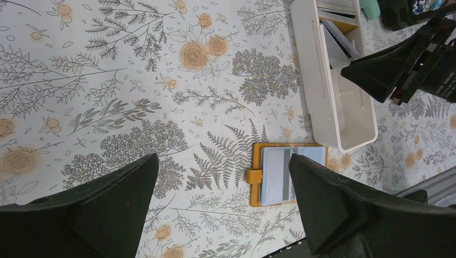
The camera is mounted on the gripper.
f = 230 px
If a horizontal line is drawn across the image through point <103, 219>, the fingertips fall above it.
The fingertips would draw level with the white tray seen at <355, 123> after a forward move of 19.7 cm.
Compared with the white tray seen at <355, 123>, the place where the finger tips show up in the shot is lower.
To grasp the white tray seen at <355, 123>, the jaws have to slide right.
